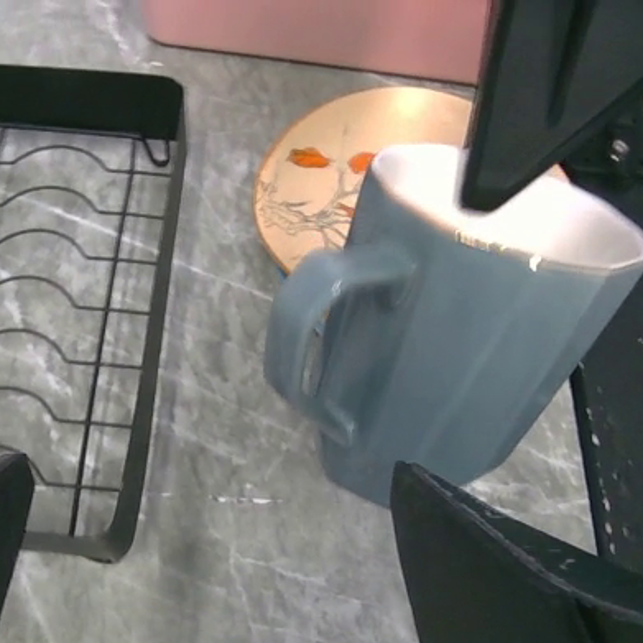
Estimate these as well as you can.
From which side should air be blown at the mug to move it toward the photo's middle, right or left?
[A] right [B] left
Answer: A
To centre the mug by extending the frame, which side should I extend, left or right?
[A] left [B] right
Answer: B
